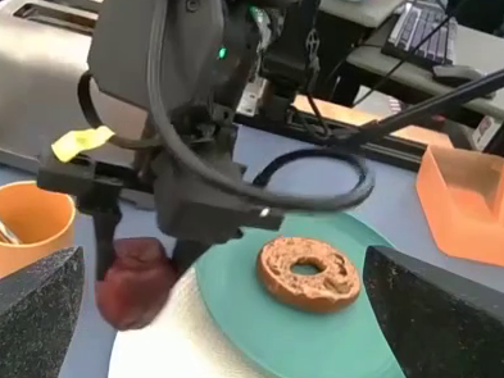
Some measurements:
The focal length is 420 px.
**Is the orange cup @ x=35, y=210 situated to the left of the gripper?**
Yes

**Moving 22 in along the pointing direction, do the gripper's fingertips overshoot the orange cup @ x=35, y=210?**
Yes

